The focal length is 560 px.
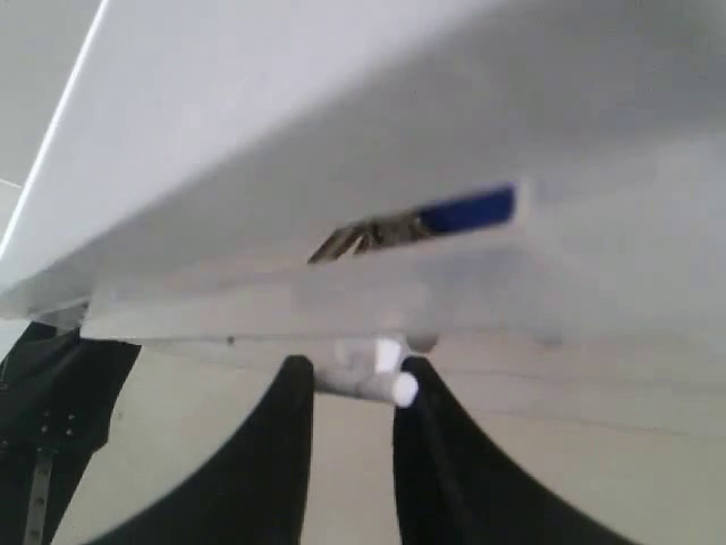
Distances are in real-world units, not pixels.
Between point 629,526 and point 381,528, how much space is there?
219 millimetres

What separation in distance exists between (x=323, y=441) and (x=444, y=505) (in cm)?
2.1

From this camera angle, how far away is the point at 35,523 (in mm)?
259

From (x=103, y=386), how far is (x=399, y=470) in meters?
0.26

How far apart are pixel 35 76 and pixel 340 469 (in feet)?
2.12

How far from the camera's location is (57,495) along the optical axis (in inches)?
10.91

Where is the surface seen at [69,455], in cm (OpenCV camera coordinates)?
(-14.6, 10.4, 28.4)

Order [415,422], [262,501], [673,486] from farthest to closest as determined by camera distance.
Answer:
1. [673,486]
2. [415,422]
3. [262,501]

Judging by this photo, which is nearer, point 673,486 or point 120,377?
point 673,486

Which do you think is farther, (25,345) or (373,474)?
(25,345)

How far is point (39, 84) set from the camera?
0.60 meters

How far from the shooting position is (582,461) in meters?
0.26

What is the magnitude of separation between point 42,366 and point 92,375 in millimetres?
22

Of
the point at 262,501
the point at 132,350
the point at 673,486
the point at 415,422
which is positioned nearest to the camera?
the point at 262,501

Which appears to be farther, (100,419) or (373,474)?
(100,419)

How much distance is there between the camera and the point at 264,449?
0.265 ft

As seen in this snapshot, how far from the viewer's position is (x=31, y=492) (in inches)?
10.48

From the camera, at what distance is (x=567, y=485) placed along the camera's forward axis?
0.26 m

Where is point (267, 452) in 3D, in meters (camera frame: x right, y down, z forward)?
(-0.013, 0.029, 0.080)

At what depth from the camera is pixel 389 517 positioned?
6.4 centimetres

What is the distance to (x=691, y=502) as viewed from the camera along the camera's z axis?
0.718ft

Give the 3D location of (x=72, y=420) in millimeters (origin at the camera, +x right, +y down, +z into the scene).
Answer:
(-144, 86, 281)

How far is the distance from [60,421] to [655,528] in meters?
0.27
